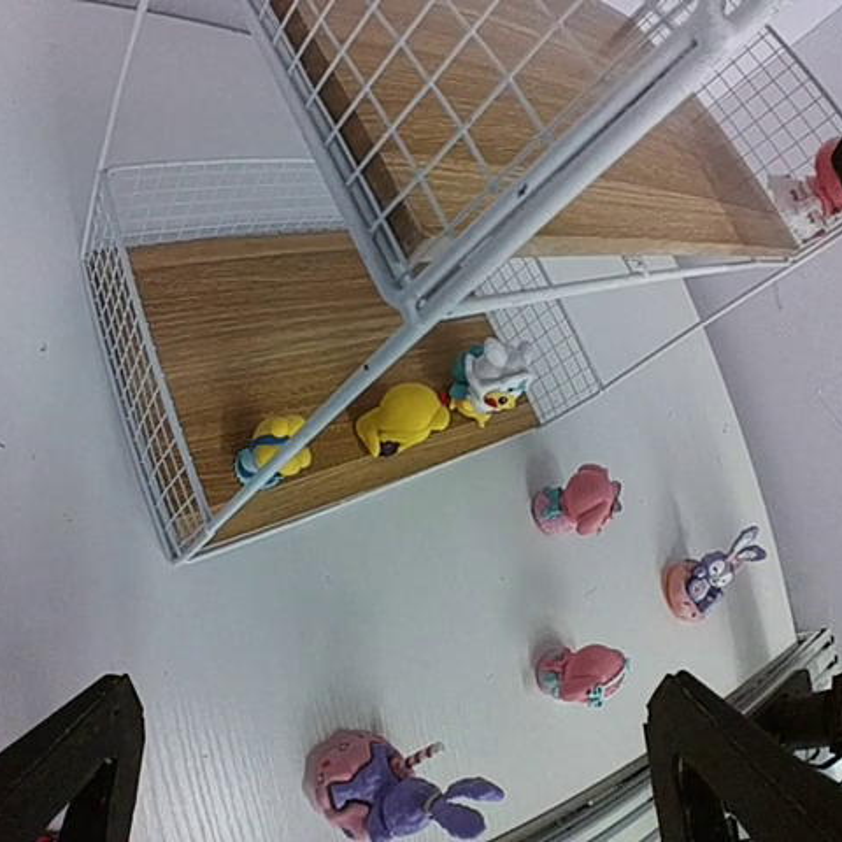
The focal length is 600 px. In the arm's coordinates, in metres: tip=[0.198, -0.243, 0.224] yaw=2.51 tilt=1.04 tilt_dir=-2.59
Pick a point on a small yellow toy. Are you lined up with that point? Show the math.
Small yellow toy: at (411, 411)
Spot straight below the gripper: (154, 687)
Offset right in the picture ~ 0.109 m
Offset up in the picture ~ 0.158 m
Picture right, in the arm's axes = (cos(yaw), sin(yaw)) = (cos(2.51), sin(2.51)) = (-0.807, 0.590)
Picture up, in the arm's axes = (-sin(yaw), cos(yaw)) = (-0.590, -0.807)
Move = offset right * picture right + offset up * picture up = 0.109 * (-0.807, 0.590) + 0.158 * (-0.590, -0.807) = (-0.181, -0.063) m
Goal = tip + move = (0.198, -0.243) + (-0.181, -0.063) = (0.017, -0.306) m
Length of the move = sqrt((-0.181)**2 + (-0.063)**2) = 0.192 m
Lined up (within 0.02 m)? 0.192 >= 0.02, so no
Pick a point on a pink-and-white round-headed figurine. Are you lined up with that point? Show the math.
Pink-and-white round-headed figurine: at (583, 507)
Spot straight below the gripper: (154, 687)
Offset right in the picture ~ 0.265 m
Offset up in the picture ~ 0.129 m
Picture right, in the arm's axes = (cos(yaw), sin(yaw)) = (cos(2.51), sin(2.51)) = (-0.807, 0.590)
Picture up, in the arm's axes = (-sin(yaw), cos(yaw)) = (-0.590, -0.807)
Move = offset right * picture right + offset up * picture up = 0.265 * (-0.807, 0.590) + 0.129 * (-0.590, -0.807) = (-0.290, 0.052) m
Goal = tip + move = (0.198, -0.243) + (-0.290, 0.052) = (-0.092, -0.191) m
Length of the move = sqrt((-0.290)**2 + 0.052**2) = 0.295 m
Lined up (within 0.02 m)? 0.295 >= 0.02, so no
